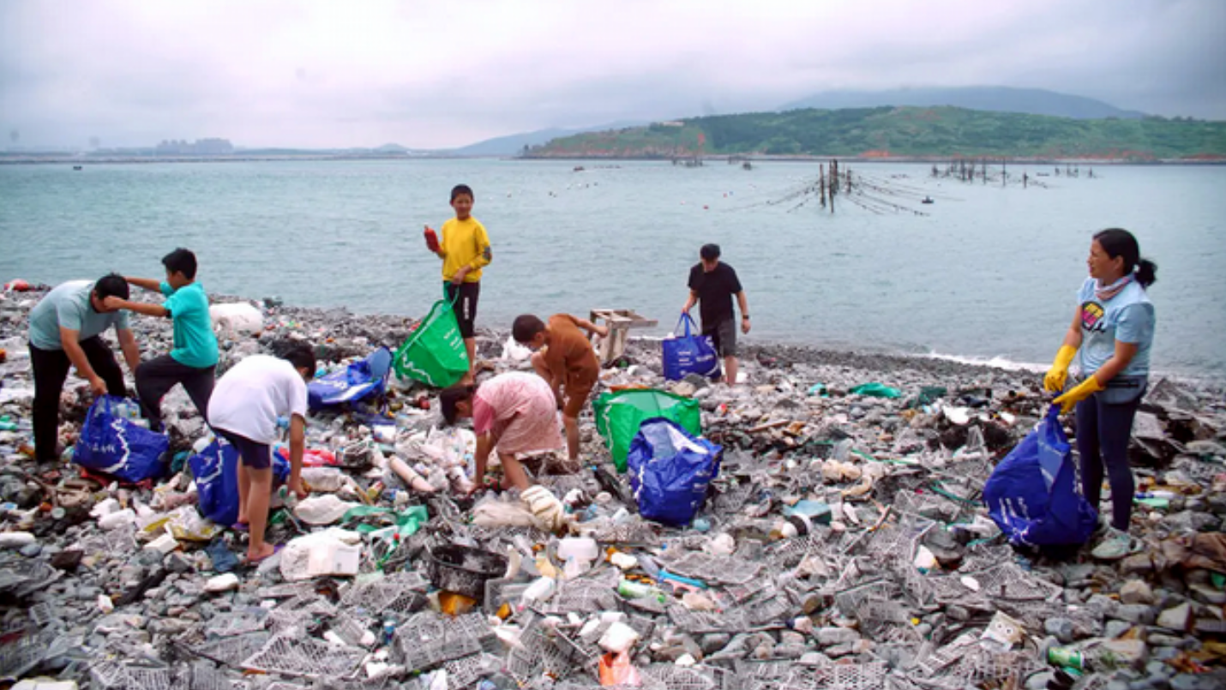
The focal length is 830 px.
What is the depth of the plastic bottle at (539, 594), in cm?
439.8
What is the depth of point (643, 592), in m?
4.438
